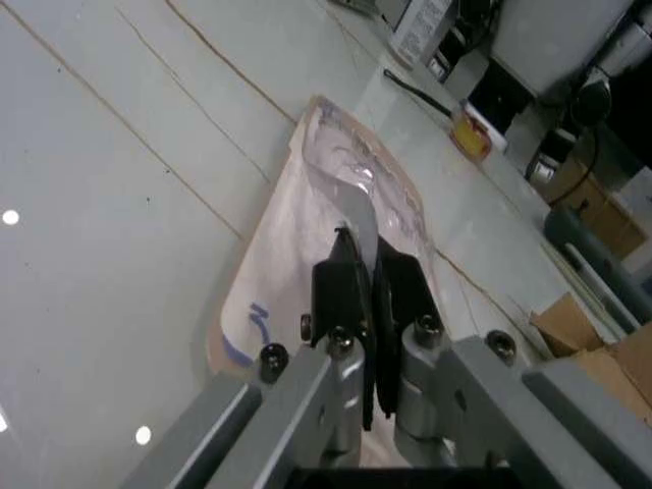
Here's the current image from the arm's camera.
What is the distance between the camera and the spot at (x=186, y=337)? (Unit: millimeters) 105 millimeters.
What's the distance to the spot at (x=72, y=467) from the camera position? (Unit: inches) 2.9 inches.
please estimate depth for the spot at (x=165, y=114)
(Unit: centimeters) 15.5 centimeters.
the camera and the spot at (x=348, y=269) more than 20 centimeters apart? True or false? False.
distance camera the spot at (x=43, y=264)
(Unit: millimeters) 93 millimeters.
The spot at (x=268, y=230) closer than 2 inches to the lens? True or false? False.
